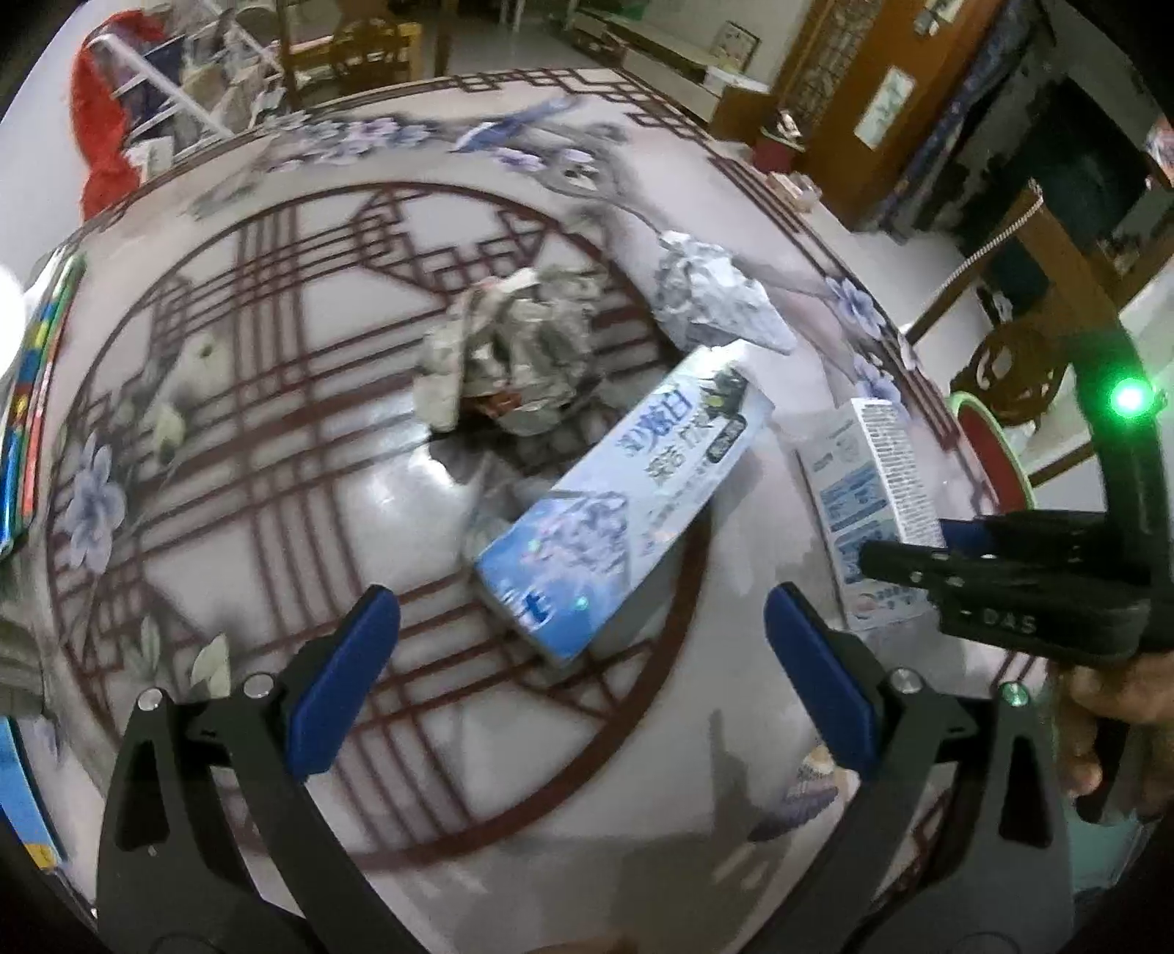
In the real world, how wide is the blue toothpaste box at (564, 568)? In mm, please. 46 millimetres
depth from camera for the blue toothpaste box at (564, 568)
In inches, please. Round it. Close to 6 inches.
